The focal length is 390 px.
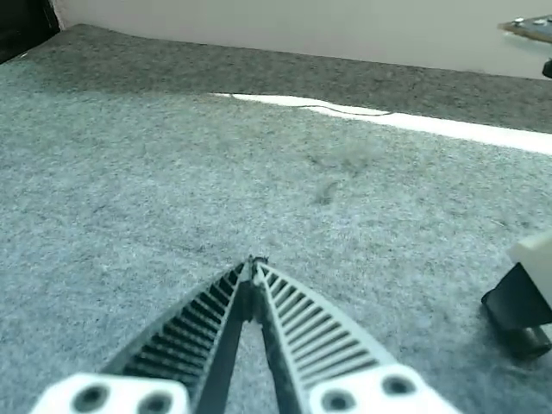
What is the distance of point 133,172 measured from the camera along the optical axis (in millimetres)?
314

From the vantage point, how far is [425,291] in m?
0.226

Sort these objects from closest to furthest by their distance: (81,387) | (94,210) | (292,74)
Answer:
1. (81,387)
2. (94,210)
3. (292,74)

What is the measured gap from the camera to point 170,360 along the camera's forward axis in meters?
0.085

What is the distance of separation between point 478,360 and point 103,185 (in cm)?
27.6

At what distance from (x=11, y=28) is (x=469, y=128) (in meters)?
0.549

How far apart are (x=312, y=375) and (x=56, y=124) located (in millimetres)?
375

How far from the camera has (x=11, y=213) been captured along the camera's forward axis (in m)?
0.286

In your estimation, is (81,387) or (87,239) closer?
(81,387)

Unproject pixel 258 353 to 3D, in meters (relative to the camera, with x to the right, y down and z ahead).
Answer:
(-0.009, 0.077, 0.204)

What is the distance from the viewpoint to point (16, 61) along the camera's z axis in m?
0.469

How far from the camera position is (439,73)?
0.407 metres

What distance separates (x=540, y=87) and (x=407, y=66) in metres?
0.128

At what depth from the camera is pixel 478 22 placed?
377 mm

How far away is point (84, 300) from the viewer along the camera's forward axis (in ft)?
0.759

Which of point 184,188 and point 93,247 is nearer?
point 93,247

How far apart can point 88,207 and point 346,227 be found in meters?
0.188

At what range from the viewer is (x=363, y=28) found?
415 millimetres

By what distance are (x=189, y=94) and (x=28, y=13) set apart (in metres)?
0.289

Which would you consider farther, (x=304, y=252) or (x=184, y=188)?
(x=184, y=188)

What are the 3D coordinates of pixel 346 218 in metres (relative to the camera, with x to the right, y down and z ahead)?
(0.048, 0.008, 0.267)

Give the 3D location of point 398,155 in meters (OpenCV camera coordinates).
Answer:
(0.099, -0.041, 0.315)

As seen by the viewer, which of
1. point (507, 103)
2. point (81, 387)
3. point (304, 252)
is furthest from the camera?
point (507, 103)
